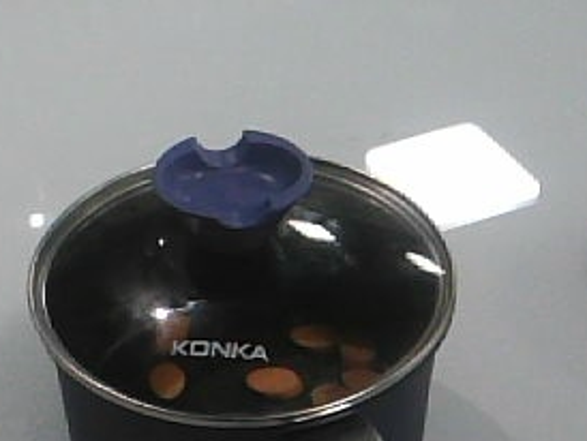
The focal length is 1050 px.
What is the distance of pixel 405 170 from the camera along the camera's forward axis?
2.087ft

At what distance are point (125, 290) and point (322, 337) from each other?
0.087 meters

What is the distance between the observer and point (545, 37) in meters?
0.760

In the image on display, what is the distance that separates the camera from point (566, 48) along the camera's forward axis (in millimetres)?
749

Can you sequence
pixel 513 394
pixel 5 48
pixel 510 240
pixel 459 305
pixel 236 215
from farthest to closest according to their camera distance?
1. pixel 5 48
2. pixel 510 240
3. pixel 459 305
4. pixel 513 394
5. pixel 236 215

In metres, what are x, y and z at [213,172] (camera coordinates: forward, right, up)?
(0.413, -0.031, 0.019)

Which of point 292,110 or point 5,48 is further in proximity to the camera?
point 5,48

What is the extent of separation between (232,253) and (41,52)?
1.352 ft

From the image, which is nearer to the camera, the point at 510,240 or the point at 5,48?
the point at 510,240

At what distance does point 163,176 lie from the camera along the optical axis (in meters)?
0.402

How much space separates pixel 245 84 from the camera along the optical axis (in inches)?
28.32

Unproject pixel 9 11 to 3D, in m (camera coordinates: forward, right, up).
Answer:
(0.811, -0.221, 0.164)

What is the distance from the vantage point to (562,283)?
55.1 centimetres

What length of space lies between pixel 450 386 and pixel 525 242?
0.378ft

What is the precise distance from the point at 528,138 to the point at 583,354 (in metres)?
0.186

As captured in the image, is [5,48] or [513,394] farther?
[5,48]

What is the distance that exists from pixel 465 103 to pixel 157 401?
382 millimetres

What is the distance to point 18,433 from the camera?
47.1 centimetres

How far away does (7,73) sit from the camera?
738mm

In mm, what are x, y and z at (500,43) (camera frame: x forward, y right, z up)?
(756, 139, 120)

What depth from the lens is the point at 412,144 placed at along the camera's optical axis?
65.9cm

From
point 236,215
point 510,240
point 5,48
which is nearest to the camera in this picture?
point 236,215

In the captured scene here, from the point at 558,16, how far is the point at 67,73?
1.139 feet
